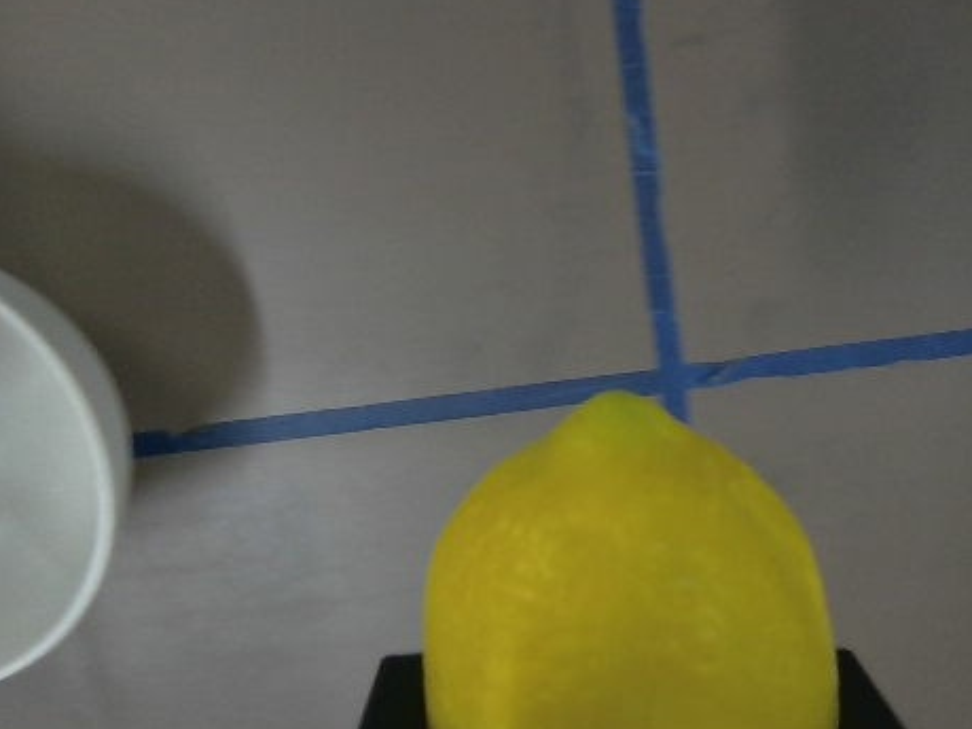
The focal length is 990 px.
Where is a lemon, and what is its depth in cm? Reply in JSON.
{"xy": [634, 687], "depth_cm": 12.1}
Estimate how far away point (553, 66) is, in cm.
34.2
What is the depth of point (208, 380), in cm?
36.8
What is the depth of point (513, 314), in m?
0.363
